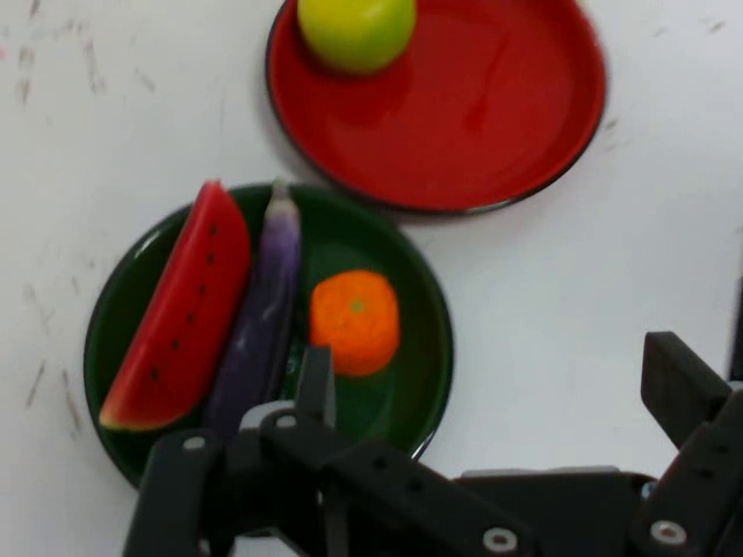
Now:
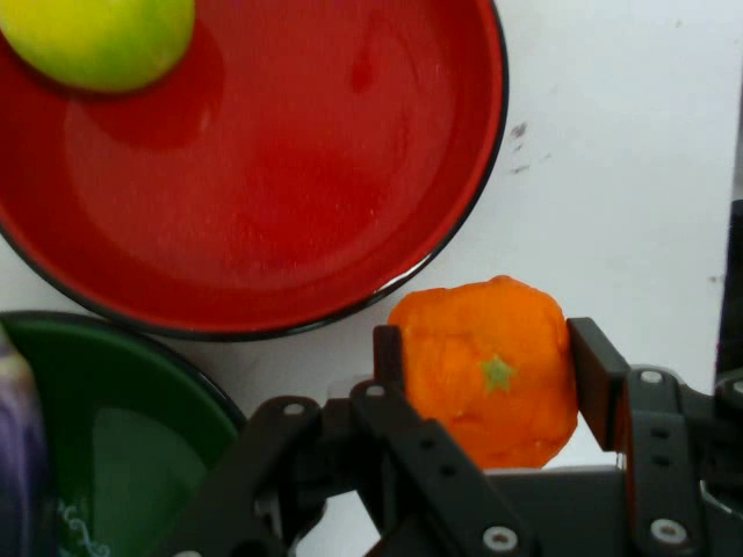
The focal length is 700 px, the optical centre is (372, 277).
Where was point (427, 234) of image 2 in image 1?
[553, 167]
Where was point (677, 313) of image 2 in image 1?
[712, 247]
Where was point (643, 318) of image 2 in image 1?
[689, 247]
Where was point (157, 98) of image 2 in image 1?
[378, 78]
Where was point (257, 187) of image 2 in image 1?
[437, 137]
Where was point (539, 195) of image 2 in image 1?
[623, 164]
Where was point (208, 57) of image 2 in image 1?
[413, 58]
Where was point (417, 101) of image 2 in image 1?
[547, 97]
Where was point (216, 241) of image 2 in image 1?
[409, 166]
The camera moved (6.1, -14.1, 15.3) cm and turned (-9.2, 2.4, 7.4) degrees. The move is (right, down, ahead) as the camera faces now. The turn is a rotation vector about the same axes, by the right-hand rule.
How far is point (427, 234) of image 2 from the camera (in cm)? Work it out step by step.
Same point in image 1: (553, 167)
Lens distortion: small
Without the rotation = (553, 167) rotated by (9.2, -2.4, -7.4) degrees = (505, 28)
Disparity in y = 28 - 234 = -206 px
Pixels from centre = 28 - 277 = -249 px
Depth = (focal length · move down - pixels from centre · move ahead) / disparity = (700 · (-14.1) - (-249) · 15.3) / (-206) = (-9870 - (-3809.7)) / (-206) = -6060.3 / (-206) = 29.4 cm
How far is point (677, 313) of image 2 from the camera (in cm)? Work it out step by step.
Same point in image 1: (712, 247)
Lens distortion: small
Without the rotation = (712, 247) rotated by (9.2, -2.4, -7.4) degrees = (670, 92)
Disparity in y = 92 - 313 = -221 px
Pixels from centre = 92 - 277 = -185 px
Depth = (focal length · move down - pixels from centre · move ahead) / disparity = (700 · (-14.1) - (-185) · 15.3) / (-221) = (-9870 - (-2830.5)) / (-221) = -7039.5 / (-221) = 31.9 cm
